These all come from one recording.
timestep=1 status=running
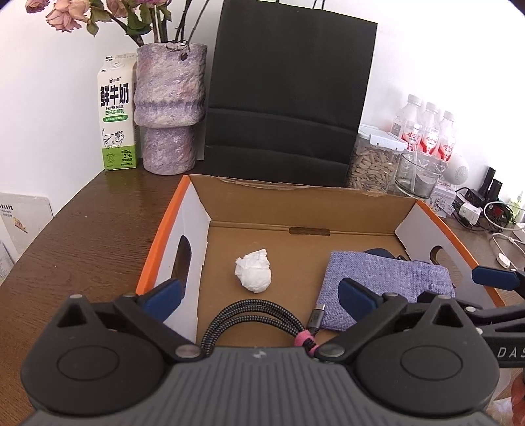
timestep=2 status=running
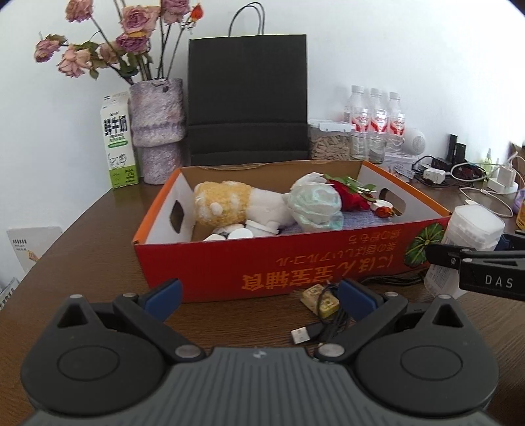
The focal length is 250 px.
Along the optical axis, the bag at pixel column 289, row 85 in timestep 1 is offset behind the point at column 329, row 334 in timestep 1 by 14.7 cm.
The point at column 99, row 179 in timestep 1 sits 39.3 cm from the camera.
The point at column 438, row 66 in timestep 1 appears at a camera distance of 37.8 cm.
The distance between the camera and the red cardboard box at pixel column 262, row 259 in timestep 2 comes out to 19.9 cm.
